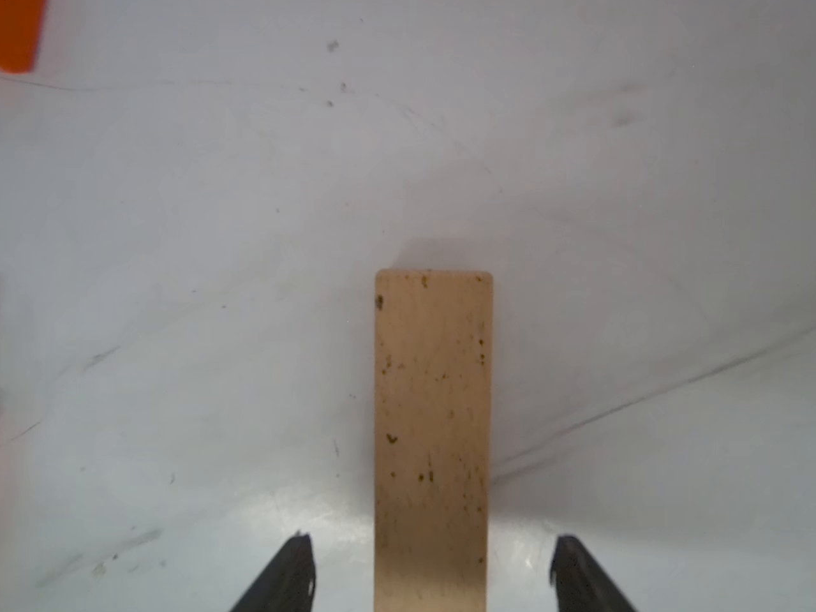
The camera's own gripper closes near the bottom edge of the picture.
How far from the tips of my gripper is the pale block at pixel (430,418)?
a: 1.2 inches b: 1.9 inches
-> a
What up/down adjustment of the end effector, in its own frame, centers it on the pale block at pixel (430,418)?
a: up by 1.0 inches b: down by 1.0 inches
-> a
